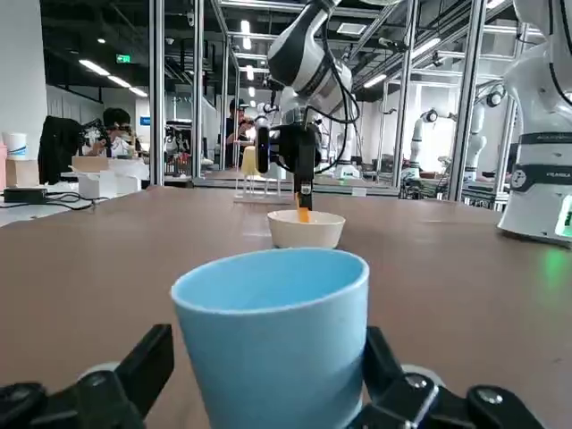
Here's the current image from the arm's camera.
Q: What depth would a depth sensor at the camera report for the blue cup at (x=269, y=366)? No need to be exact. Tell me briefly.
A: Depth: 11 cm.
